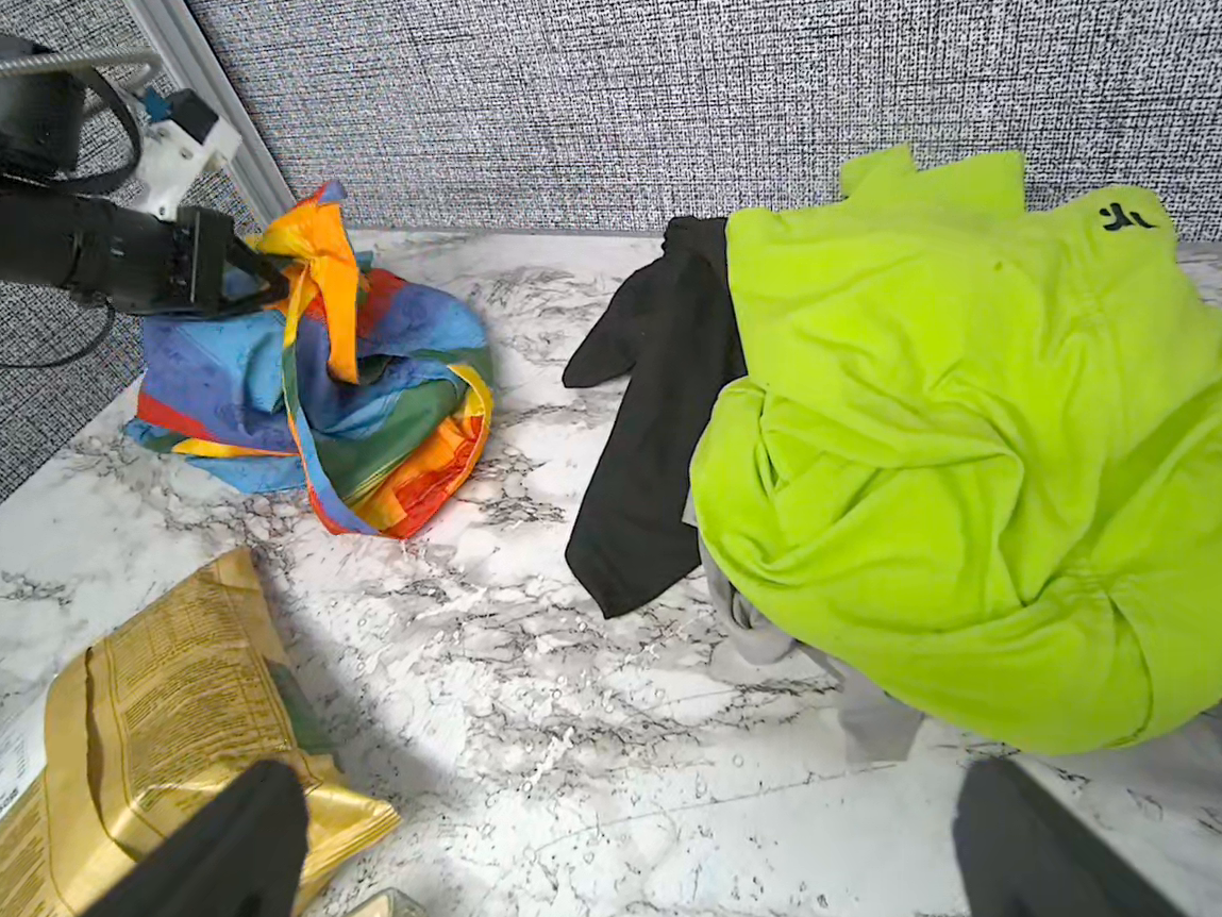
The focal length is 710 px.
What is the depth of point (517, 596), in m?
0.45
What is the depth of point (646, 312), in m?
0.54
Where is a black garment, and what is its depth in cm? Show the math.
Pixel: (666, 333)
Edges: (652, 263), (658, 595)
Apparent size = sqrt((658 - 652)^2 + (595 - 263)^2) = 332 px
Actual size: about 23.2 cm
Depth = focal length * actual size / apparent size = 710 * 23.2 / 332 = 49.6 cm
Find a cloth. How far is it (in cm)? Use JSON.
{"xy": [333, 396], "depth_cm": 50.6}
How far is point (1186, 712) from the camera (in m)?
0.27
